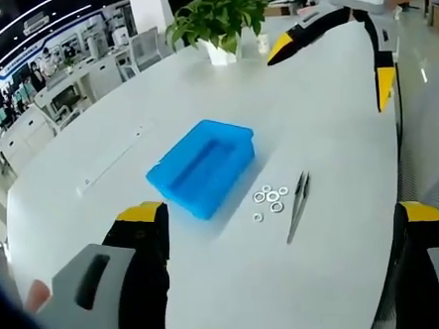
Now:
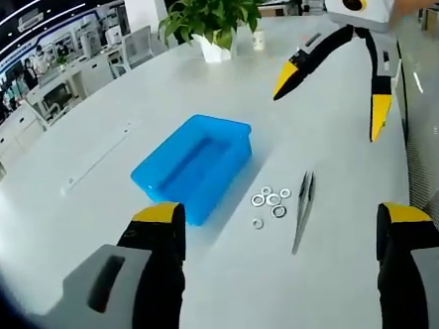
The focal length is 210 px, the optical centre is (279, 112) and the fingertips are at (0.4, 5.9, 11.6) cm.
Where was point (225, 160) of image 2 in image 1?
[230, 161]
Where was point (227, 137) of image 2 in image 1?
[232, 140]
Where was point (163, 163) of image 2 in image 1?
[175, 164]
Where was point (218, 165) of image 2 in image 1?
[224, 166]
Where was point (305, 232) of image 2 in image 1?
[299, 226]
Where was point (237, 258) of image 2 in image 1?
[239, 248]
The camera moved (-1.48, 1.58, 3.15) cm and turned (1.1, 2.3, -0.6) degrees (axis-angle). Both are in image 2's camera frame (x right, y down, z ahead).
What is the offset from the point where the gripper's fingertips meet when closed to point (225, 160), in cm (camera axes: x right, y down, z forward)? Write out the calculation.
In image 1: (230, 161)
Lens distortion: small
With the camera's turn undone = (230, 161) rotated by (-1.1, -2.3, 0.6) degrees = (220, 165)
Shift in x = 220 − 225 = -5 px, too small to triangulate
Depth by eye ≈ 26.5 cm
Right of the camera ≈ -7.1 cm
Down from the camera ≈ 6.3 cm
From the fingertips = (right, down, depth) − fingertips = (-7.1, 6.3, 26.5) − (0.4, 5.9, 11.6) = (-7.5, 0.4, 14.9) cm
Between the fingers? no
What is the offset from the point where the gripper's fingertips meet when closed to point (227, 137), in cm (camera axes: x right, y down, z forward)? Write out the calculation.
In image 1: (232, 140)
Lens distortion: small
With the camera's turn undone = (232, 140) rotated by (-1.1, -2.3, 0.6) degrees = (223, 144)
Shift in y = 144 − 137 = 7 px, too small to triangulate
Depth by eye ≈ 34.5 cm
Right of the camera ≈ -8.8 cm
Down from the camera ≈ 4.2 cm
From the fingertips = (right, down, depth) − fingertips = (-8.8, 4.2, 34.5) − (0.4, 5.9, 11.6) = (-9.2, -1.7, 22.9) cm
Between the fingers? no
